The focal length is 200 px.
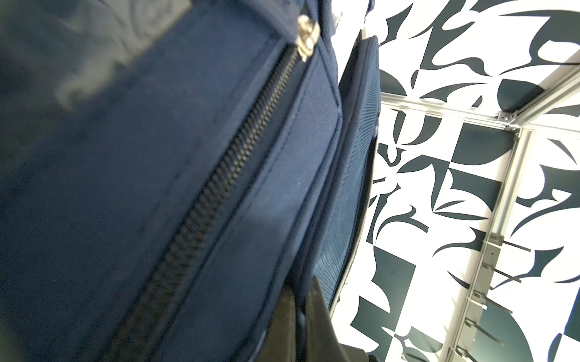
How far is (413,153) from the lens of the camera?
69.3cm

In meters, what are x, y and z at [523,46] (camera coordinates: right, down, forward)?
(0.459, -0.242, 0.408)

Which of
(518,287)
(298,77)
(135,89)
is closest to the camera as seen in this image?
(135,89)

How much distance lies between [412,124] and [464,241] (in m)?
0.38

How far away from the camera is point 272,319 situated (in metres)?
0.07

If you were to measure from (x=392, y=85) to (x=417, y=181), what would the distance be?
31.0 cm

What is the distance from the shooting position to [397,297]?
0.65 m

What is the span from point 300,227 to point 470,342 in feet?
2.54

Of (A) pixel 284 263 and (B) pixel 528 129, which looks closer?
(A) pixel 284 263

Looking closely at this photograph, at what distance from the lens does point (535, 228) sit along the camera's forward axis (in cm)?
55.2

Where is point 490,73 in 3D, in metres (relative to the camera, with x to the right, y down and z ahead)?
(0.476, -0.231, 0.496)

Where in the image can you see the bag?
[157, 188]

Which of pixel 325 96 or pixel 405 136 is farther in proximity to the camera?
pixel 405 136

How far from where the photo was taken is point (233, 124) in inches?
2.31

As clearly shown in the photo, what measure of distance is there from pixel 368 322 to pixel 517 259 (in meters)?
0.45

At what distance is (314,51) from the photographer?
0.08 metres

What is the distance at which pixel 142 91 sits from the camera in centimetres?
4.8

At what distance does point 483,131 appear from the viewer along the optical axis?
631 millimetres
